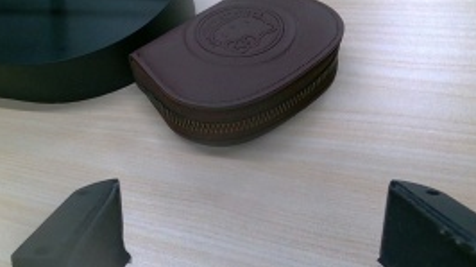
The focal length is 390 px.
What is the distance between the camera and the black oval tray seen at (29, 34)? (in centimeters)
It's roughly 28 cm from the lens.
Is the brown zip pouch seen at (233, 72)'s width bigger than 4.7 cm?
yes
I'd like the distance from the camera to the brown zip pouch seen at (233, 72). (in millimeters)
Roughly 188 mm.
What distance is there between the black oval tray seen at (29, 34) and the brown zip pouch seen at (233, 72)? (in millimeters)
182 mm or so.
